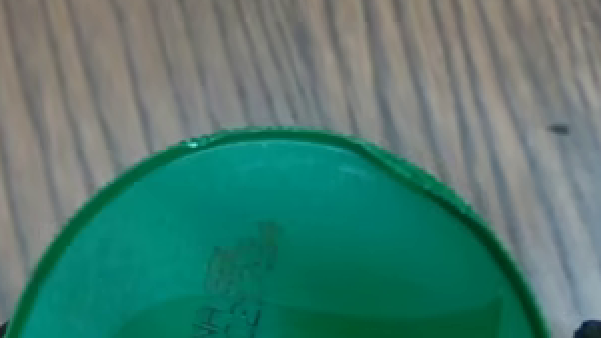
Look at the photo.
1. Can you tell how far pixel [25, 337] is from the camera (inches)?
about 3.0 in
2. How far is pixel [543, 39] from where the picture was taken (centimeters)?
about 16.2 cm
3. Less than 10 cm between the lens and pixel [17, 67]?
no
